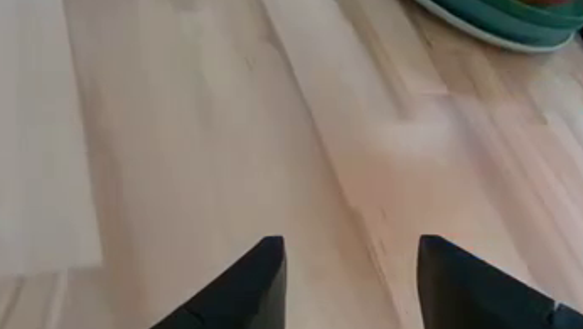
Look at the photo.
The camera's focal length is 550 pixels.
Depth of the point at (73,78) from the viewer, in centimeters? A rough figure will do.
around 29 centimeters
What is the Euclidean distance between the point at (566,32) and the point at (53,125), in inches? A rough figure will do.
around 17 inches
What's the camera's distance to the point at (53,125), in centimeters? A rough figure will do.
around 27 centimeters
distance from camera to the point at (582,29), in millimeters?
around 571 millimeters
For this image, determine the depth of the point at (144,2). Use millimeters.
around 349 millimeters
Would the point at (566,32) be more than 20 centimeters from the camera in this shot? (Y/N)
Y
